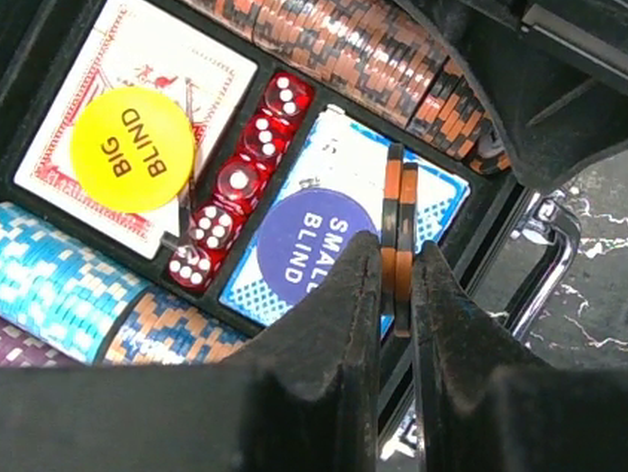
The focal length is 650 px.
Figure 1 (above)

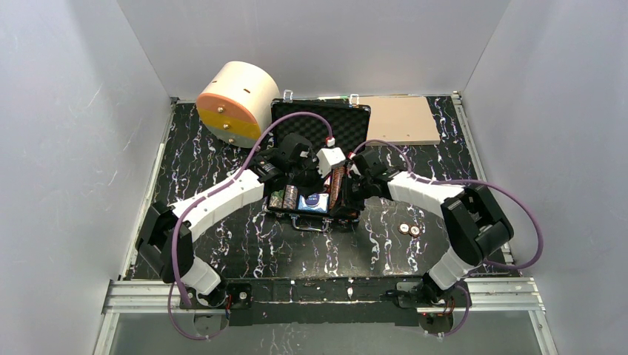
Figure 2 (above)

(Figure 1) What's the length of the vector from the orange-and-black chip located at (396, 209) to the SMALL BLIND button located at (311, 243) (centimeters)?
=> 11.9 centimetres
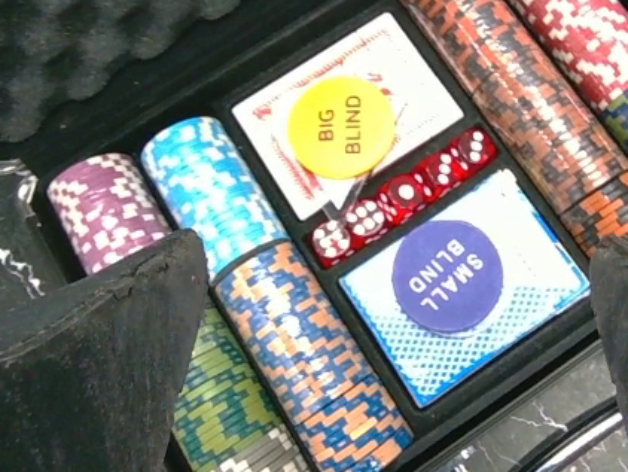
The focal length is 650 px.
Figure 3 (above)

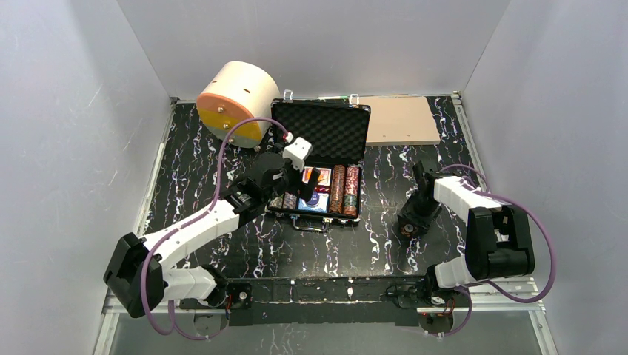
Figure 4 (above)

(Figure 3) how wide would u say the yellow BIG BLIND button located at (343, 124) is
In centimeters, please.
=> 4.8 centimetres
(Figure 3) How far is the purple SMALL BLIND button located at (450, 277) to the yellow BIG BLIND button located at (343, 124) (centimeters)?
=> 8.3 centimetres
